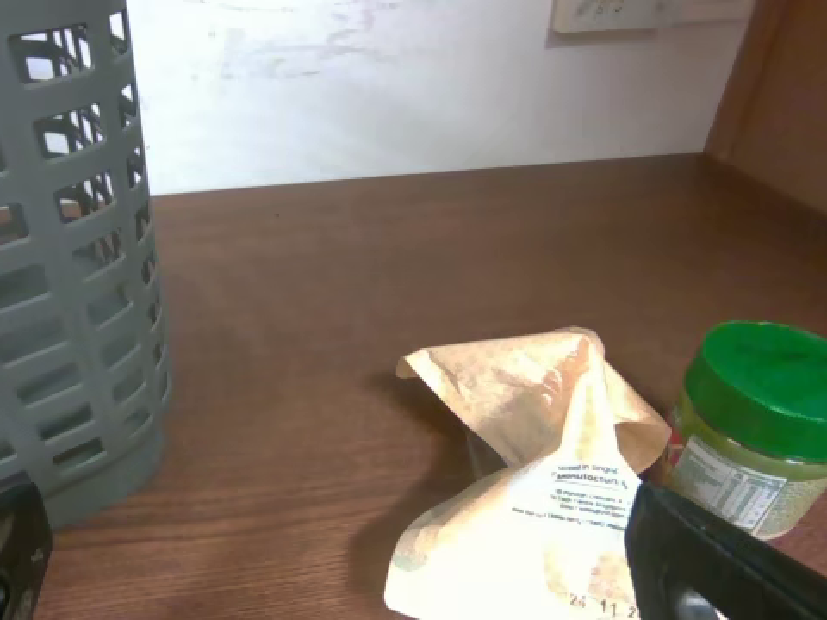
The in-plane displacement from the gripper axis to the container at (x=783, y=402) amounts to 174 mm to the right and 54 mm down.
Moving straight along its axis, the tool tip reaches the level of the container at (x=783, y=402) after 114 mm.
